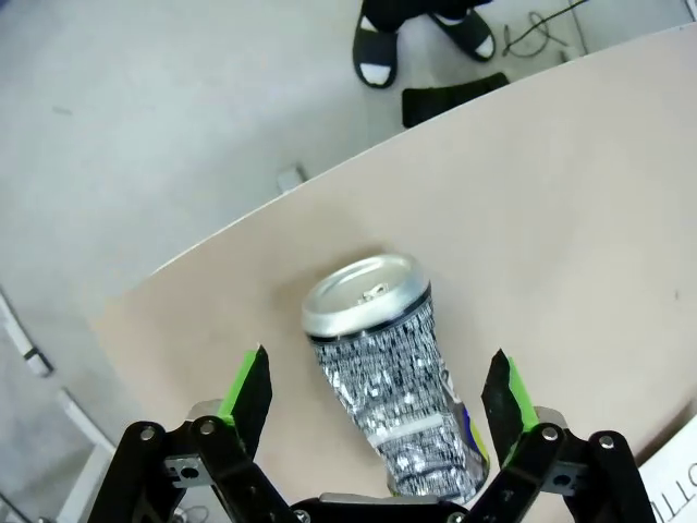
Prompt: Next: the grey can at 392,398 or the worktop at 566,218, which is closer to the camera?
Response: Between the worktop at 566,218 and the grey can at 392,398, the nearer to the camera turns out to be the grey can.

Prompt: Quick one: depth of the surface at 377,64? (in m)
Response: The surface at 377,64 sits 0.885 meters from the camera.

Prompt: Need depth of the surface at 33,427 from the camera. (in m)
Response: The surface at 33,427 is at a depth of 1.099 meters.

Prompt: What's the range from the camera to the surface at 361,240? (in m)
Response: The estimated depth of the surface at 361,240 from the camera is 0.171 meters.

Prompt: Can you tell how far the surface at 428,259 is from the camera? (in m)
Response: The surface at 428,259 sits 0.177 meters from the camera.

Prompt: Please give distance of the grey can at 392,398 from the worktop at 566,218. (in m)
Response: The straight-line distance between the grey can at 392,398 and the worktop at 566,218 is 0.129 meters.

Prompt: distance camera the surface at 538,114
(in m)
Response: The camera is separated from the surface at 538,114 by 0.167 meters.

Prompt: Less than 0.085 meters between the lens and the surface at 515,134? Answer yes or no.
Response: No.

